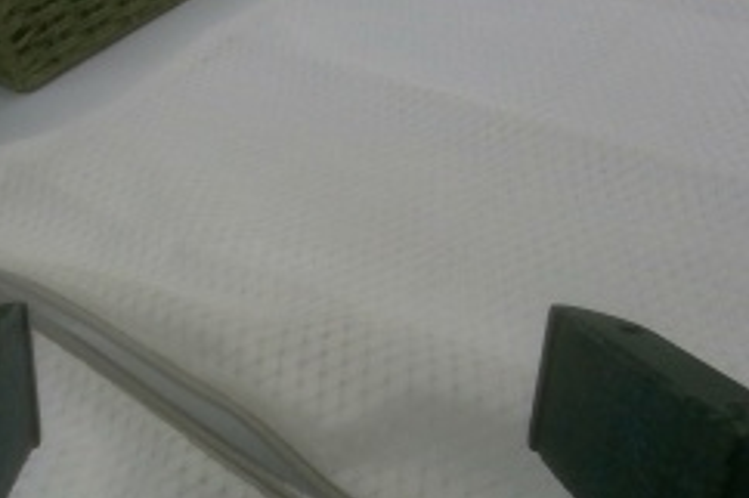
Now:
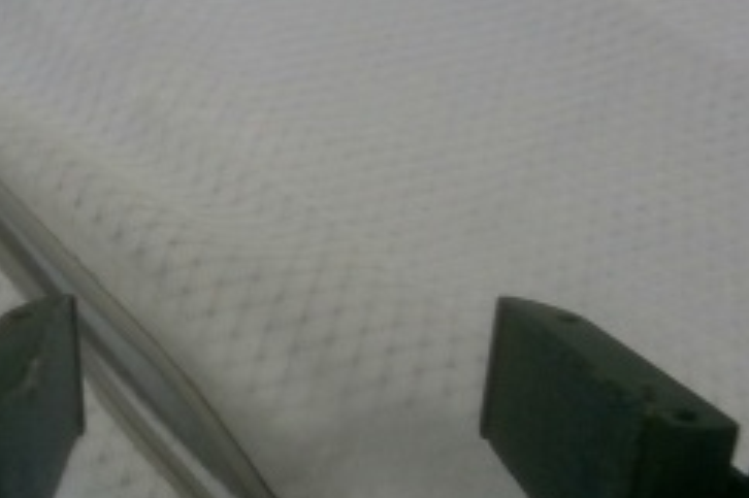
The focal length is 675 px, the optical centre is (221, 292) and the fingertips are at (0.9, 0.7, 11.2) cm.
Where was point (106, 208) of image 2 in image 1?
[170, 312]
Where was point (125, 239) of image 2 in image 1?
[188, 328]
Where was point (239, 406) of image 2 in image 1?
[290, 421]
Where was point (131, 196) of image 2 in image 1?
[186, 301]
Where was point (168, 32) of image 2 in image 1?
[188, 199]
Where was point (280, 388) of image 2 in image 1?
[317, 400]
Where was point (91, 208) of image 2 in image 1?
[159, 315]
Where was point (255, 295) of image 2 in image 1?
[287, 344]
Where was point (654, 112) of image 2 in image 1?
[565, 182]
